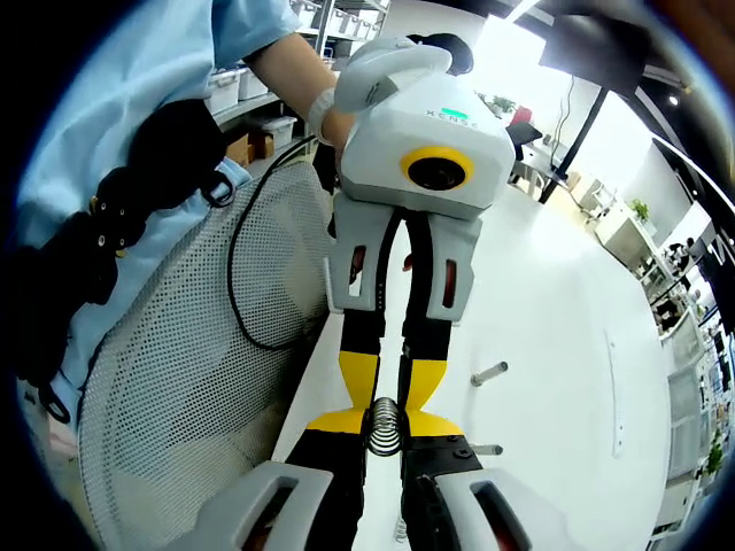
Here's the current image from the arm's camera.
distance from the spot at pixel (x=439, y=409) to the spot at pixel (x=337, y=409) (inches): 4.4
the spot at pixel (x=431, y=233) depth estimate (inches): 4.9
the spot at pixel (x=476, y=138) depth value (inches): 2.5
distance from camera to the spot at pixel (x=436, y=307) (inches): 4.9
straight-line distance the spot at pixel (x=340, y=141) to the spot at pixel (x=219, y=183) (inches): 4.2
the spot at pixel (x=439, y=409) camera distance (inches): 9.7
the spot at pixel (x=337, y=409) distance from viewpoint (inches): 8.9
